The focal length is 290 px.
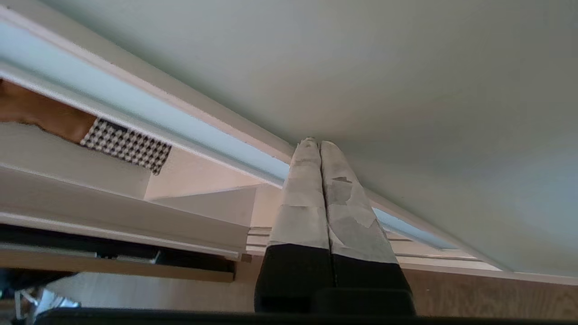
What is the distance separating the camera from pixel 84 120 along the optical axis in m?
0.759

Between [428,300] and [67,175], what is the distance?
1.058 m

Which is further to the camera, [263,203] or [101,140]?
[263,203]

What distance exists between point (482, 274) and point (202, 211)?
884mm

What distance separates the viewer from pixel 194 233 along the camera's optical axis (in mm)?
1057

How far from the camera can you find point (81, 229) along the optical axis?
2.750ft

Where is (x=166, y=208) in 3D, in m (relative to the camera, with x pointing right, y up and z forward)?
(-0.426, -0.158, 0.994)

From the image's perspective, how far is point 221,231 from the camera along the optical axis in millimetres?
1145

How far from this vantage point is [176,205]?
100.8cm

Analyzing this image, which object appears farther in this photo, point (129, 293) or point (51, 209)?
point (129, 293)

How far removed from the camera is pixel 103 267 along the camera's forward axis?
3.045 feet

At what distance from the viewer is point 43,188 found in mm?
763

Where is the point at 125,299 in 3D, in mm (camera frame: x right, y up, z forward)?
(-1095, -910, 1901)

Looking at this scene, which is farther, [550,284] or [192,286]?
[192,286]

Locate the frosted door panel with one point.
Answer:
(406, 67)

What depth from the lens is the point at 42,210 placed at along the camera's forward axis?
760 mm

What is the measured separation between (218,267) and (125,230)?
525 millimetres

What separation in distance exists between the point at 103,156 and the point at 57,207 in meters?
0.177
